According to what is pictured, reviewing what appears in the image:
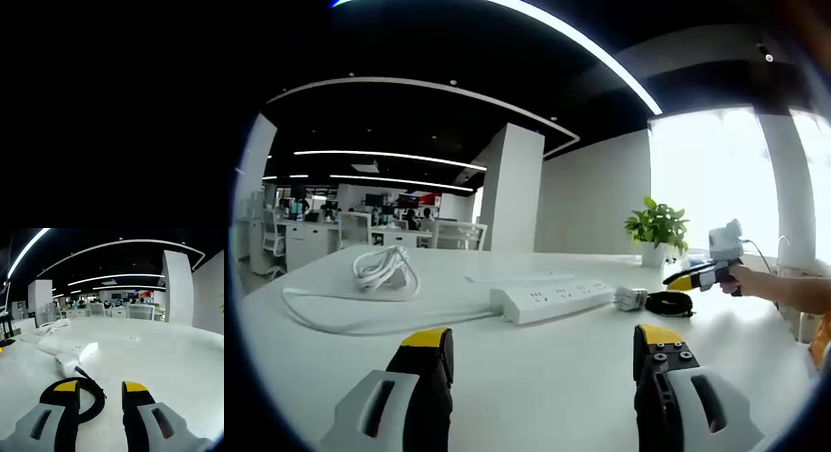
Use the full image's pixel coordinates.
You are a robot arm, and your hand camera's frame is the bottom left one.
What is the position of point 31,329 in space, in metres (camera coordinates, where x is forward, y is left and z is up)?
(1.610, 1.735, 0.242)

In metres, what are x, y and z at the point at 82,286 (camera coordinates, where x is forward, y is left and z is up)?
(4.322, 1.441, 2.730)

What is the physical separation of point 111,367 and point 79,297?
517.4 cm

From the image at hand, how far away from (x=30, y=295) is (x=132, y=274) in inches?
201.35

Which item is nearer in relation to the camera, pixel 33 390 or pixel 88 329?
pixel 33 390

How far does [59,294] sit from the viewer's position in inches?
174.22

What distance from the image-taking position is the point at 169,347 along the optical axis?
13.11 inches

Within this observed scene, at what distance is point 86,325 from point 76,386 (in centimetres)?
59.8

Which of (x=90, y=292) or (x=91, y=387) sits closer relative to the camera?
(x=91, y=387)

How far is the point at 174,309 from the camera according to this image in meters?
2.086

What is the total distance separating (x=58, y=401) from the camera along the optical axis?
58 mm

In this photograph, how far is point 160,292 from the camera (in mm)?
4325

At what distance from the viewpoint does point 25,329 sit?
146.9 centimetres

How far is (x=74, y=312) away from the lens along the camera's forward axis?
2835 millimetres

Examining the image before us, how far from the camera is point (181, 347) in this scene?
0.330m

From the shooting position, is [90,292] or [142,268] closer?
[142,268]

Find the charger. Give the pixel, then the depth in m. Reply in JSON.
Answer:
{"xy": [66, 365], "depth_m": 0.162}

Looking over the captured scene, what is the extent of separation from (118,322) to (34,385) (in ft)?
2.287
